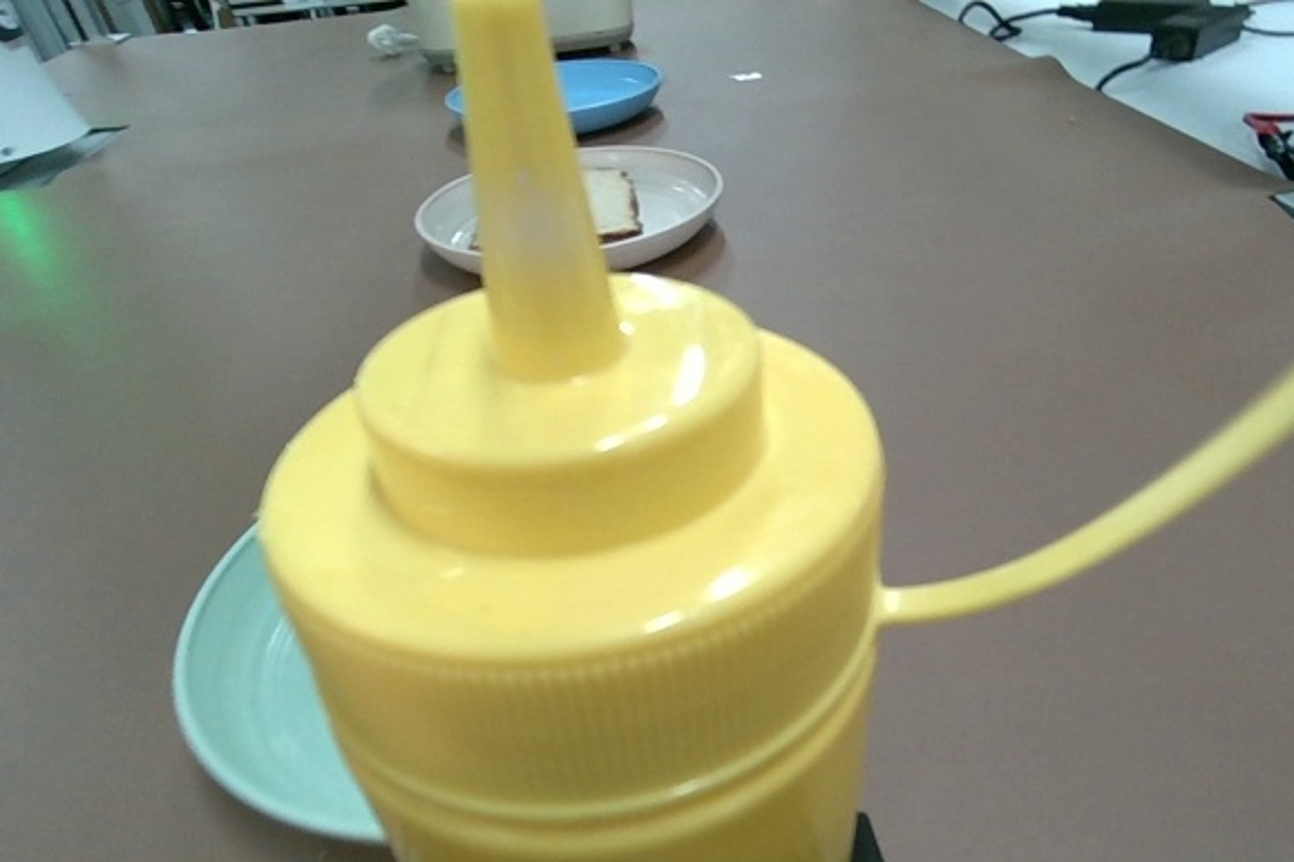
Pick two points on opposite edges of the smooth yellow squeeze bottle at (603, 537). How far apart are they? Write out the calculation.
True size ≈ 5.5 cm
Edge pixels: (260, 530), (876, 543)
Size in the image = √((876 - 260)² + (543 - 530)²) = 616 px
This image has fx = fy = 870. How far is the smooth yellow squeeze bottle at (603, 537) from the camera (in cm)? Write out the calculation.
Distance = focal length × true size / size in the image = 870 × 5.5 / 616 = 7.8 cm
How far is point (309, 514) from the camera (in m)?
0.076
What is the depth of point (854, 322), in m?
0.456
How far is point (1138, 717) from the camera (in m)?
0.254
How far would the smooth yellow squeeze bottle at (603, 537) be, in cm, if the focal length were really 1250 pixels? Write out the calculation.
Distance = focal length × true size / size in the image = 1250 × 5.5 / 616 = 11.2 cm
